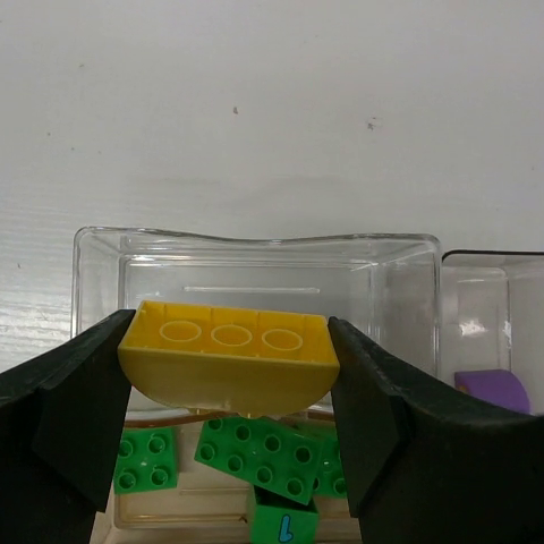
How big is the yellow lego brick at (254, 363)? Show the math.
Actual size ≈ 6.1 cm
Endpoints: (119, 352), (338, 370)
Apparent size = √((338 − 119)² + (370 − 352)²) = 220 px
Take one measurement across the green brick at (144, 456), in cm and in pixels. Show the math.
Actual size ≈ 3.0 cm
Endpoints: (143, 430), (146, 491)
Apparent size = √((146 − 143)² + (491 − 430)²) = 61 px
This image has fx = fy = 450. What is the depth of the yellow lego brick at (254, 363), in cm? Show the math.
Depth = focal length × actual size / apparent size = 450 × 6.1 / 220 = 12.5 cm
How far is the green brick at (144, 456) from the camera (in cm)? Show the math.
Depth = focal length × actual size / apparent size = 450 × 3.0 / 61 = 22.1 cm
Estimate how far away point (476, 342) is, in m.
0.263
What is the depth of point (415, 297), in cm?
26.2
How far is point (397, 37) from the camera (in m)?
0.275
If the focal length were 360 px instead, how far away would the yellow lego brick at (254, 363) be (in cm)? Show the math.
Depth = focal length × actual size / apparent size = 360 × 6.1 / 220 = 10.0 cm
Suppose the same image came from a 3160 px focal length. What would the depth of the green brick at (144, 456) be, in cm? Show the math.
Depth = focal length × actual size / apparent size = 3160 × 3.0 / 61 = 155.4 cm
